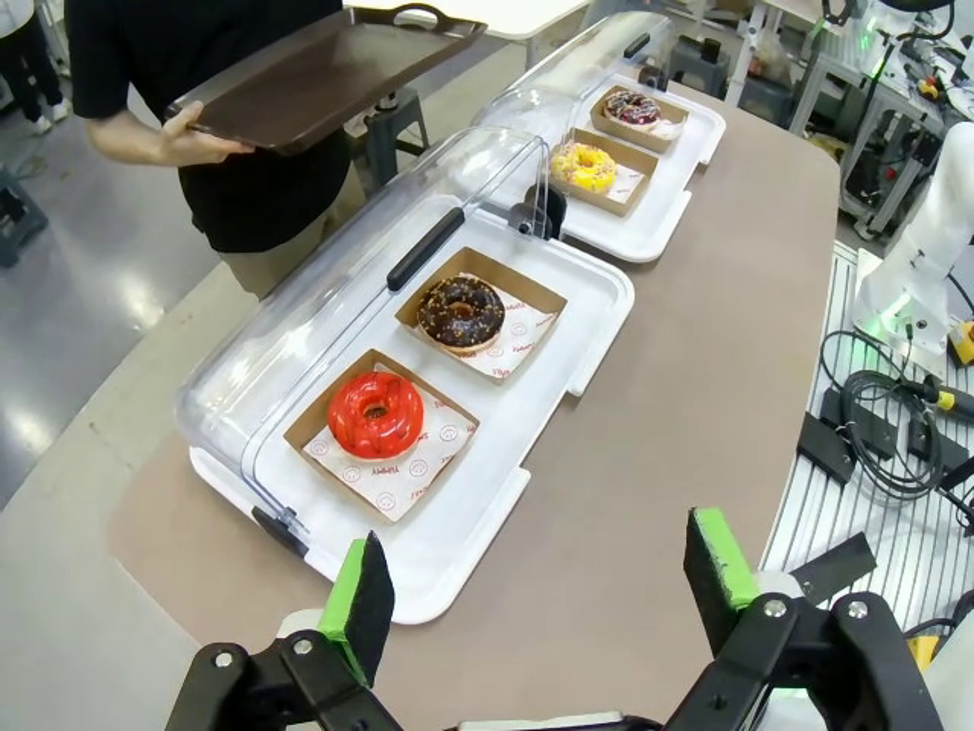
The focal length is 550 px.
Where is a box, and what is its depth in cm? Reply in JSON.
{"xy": [671, 113], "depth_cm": 84.9}
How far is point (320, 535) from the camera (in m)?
0.471
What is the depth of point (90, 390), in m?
1.539
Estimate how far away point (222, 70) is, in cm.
62.9
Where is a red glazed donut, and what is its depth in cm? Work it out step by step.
Pixel: (376, 410)
Endpoints: (327, 415), (422, 415)
Size in pixels = 422 - 327 = 95 px
True size ~ 9.0 cm
Distance = focal length * true size / size in pixels = 550 * 9.0 / 95 = 52.1 cm
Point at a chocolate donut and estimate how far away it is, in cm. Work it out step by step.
Pixel: (461, 311)
Endpoints: (428, 291), (496, 336)
Size in pixels = sqrt((496 - 428)**2 + (336 - 291)**2) = 82 px
True size ~ 9.0 cm
Distance = focal length * true size / size in pixels = 550 * 9.0 / 82 = 60.4 cm
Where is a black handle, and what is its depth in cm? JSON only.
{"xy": [451, 221], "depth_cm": 42.0}
